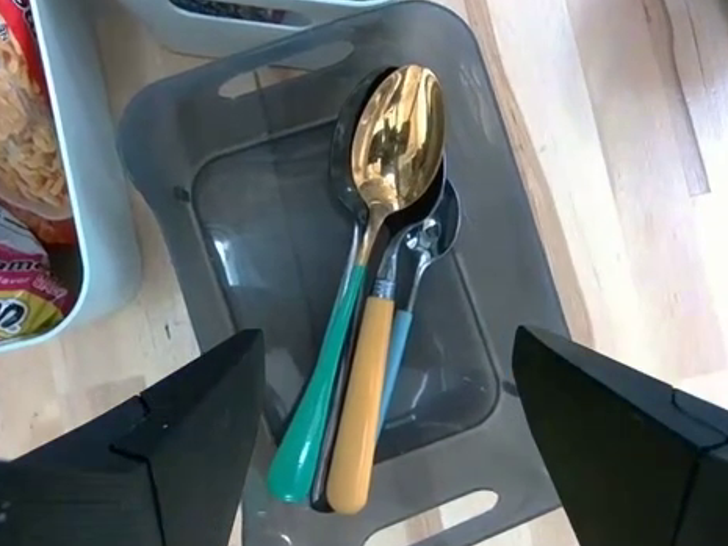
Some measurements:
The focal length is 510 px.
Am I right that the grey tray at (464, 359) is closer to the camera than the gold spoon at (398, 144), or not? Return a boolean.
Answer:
False
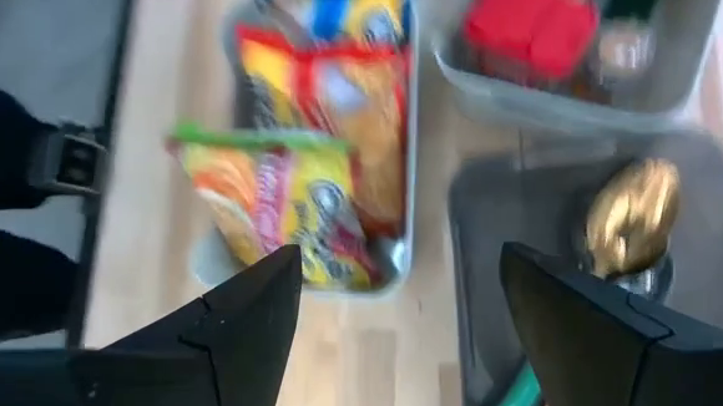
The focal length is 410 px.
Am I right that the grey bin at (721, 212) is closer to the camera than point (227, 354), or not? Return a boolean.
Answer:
False
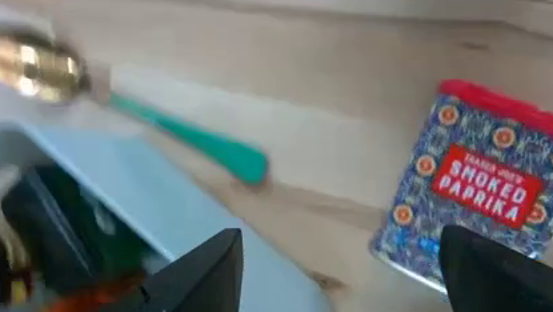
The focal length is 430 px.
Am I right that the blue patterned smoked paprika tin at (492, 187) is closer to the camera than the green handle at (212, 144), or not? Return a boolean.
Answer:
True
